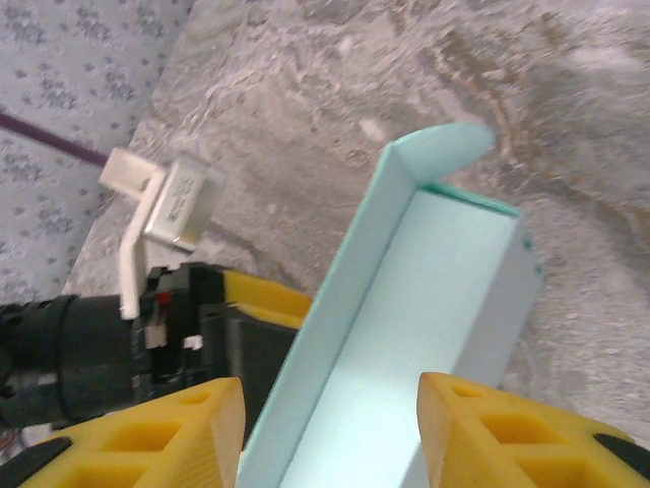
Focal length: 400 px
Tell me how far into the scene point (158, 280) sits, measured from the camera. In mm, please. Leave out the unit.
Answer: 212
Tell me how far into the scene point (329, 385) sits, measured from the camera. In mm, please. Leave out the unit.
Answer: 150
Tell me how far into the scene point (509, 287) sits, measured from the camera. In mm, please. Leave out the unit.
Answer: 158
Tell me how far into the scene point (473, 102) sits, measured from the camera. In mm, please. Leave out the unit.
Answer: 278
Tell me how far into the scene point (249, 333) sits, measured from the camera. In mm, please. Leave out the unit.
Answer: 163
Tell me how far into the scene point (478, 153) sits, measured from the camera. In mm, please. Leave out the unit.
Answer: 147
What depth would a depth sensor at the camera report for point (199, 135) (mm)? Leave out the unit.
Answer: 484
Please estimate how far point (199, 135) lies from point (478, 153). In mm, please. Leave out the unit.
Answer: 411
